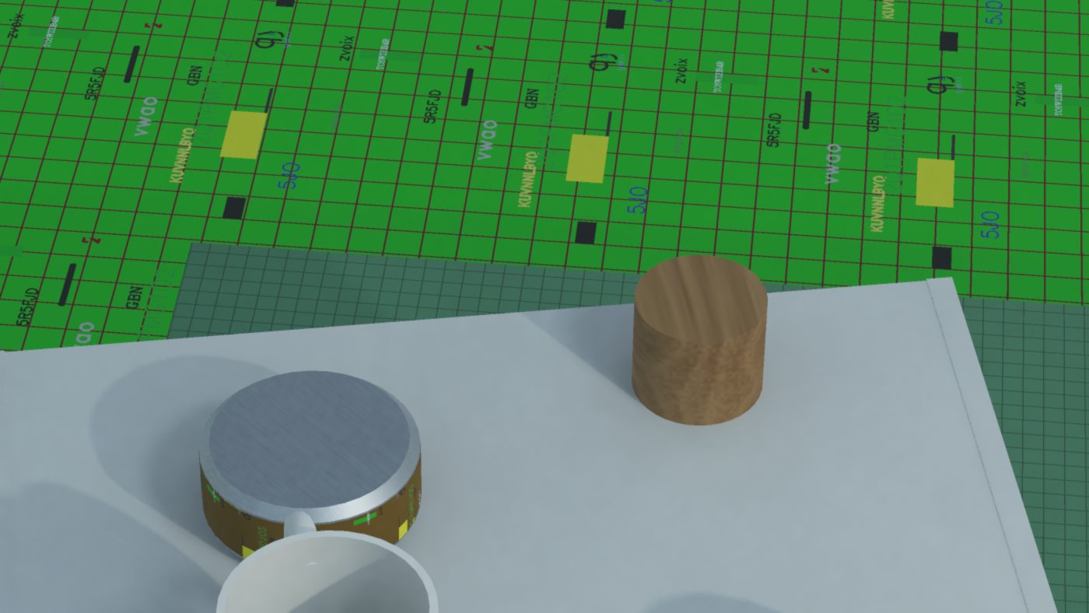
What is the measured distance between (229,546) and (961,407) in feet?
0.986

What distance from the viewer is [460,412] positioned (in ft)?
5.043

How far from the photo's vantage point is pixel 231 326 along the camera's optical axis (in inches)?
82.68

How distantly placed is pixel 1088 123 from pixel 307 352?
1754mm

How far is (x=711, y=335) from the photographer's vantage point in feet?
4.942

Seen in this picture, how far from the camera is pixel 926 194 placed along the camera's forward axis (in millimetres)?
3147

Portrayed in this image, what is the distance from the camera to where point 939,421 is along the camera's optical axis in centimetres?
153.6

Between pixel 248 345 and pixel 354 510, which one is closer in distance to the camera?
pixel 354 510

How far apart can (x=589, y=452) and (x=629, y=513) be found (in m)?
0.037

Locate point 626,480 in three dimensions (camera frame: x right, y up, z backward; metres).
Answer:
(0.032, -0.068, -1.509)

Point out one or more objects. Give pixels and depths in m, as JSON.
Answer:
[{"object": "cylinder", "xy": [698, 339], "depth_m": 1.505}]

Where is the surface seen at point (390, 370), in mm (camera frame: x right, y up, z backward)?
(-62, -26, -1555)

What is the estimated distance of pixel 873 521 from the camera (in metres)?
1.493

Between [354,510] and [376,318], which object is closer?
[354,510]

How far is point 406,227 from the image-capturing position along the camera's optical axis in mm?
3110

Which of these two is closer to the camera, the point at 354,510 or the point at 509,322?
the point at 354,510

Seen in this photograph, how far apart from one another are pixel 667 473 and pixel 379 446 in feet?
0.391

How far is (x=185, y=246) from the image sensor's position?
10.138 feet
